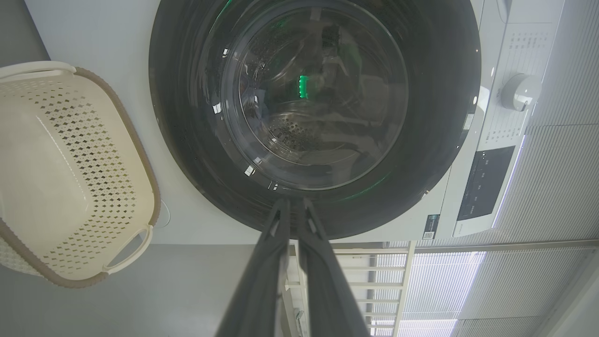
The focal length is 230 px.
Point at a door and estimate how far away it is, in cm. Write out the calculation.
Location: (187, 141)
Edge pixels: (157, 119), (466, 119)
Size in pixels = 466 - 157 = 309 px
Real size ~ 51.2 cm
Depth = focal length * real size / size in pixels = 230 * 51.2 / 309 = 38.1 cm
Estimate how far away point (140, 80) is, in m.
0.402
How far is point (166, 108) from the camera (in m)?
0.381
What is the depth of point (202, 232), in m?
0.533
